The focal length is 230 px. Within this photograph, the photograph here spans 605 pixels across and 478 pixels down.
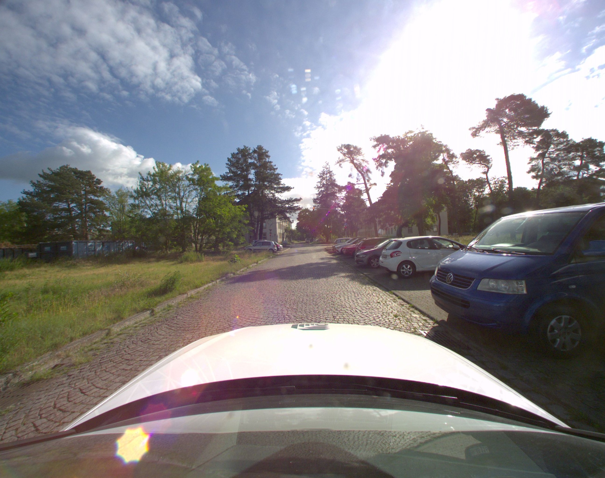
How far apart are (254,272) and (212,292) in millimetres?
3809

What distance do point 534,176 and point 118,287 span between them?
2802 inches

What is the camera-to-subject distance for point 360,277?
9.02 meters

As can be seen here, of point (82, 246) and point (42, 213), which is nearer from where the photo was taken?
point (82, 246)

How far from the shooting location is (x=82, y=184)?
49625 millimetres

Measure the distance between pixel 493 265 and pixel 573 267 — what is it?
2.61 ft

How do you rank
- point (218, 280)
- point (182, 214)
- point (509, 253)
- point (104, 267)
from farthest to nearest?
point (182, 214) → point (104, 267) → point (218, 280) → point (509, 253)

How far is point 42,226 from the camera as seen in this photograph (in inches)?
1732

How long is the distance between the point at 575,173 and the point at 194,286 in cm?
6712

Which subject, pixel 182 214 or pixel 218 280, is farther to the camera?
pixel 182 214

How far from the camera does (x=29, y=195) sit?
139 feet

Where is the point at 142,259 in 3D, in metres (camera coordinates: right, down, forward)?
(-13.71, 1.82, 18.88)

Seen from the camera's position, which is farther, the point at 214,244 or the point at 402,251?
the point at 214,244

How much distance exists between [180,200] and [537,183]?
69.3 m

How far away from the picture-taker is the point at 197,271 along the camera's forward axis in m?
10.8

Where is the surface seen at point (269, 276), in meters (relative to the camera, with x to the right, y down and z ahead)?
(-1.56, 1.61, 9.56)

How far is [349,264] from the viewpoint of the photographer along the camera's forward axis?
1322 cm

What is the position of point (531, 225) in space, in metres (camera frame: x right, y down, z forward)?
(4.39, -0.24, 4.42)

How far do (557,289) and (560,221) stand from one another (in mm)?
1015

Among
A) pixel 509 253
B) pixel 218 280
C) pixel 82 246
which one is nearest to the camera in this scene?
pixel 509 253

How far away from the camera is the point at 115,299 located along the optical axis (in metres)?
5.86

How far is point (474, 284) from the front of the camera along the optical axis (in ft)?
10.6

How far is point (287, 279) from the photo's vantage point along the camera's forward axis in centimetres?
866
